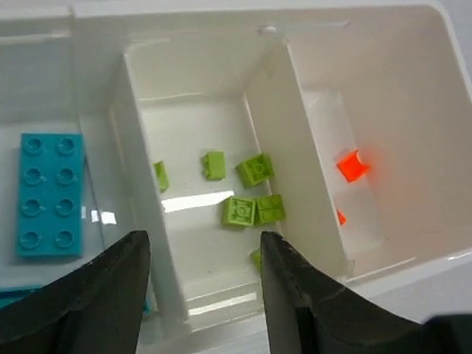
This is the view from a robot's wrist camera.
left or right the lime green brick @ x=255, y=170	right
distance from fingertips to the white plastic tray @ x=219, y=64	132 mm
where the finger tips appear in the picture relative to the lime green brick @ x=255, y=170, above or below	below
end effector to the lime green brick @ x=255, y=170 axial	102 mm
